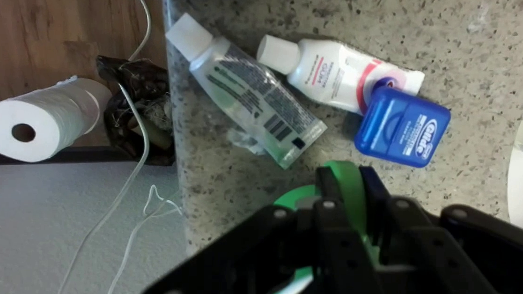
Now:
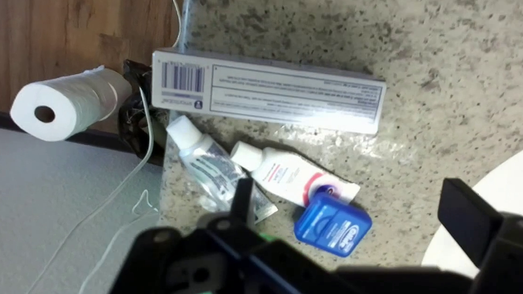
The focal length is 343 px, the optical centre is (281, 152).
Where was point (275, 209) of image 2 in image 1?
[324, 127]
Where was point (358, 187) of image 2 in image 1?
[423, 75]
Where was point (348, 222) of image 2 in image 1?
[423, 117]
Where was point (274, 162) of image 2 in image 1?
[316, 54]
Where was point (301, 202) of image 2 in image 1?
[357, 108]
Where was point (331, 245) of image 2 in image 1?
[407, 152]
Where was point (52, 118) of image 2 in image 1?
[33, 136]
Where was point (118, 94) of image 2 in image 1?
[99, 101]
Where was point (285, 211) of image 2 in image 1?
[337, 127]
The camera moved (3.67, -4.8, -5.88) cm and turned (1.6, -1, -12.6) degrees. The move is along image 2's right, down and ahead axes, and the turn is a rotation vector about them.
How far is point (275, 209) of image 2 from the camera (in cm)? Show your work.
In image 1: (324, 127)
Lens distortion: small
Without the rotation = (324, 127) rotated by (-1.6, 1, 12.6) degrees = (333, 147)
Disparity in y = 147 - 209 = -62 px
Pixels from centre = 147 - 152 = -5 px
Depth = (focal length · move down - pixels from centre · move ahead) / disparity = (343 · (-4.8) - (-5) · (-5.88)) / (-62) = (-1646.4 - 29.4) / (-62) = -1675.8 / (-62) = 27.0 cm
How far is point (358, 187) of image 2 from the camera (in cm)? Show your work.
In image 1: (423, 75)
Lens distortion: small
Without the rotation = (423, 75) rotated by (-1.6, 1, 12.6) degrees = (442, 118)
Disparity in x = 442 - 358 = 84 px
Pixels from centre = 442 - 281 = 161 px
Depth = (focal length · move right - pixels from centre · move ahead) / disparity = (343 · 3.67 - 161 · (-5.88)) / 84 = (1258.81 - (-946.68)) / 84 = 2205.49 / 84 = 26.3 cm
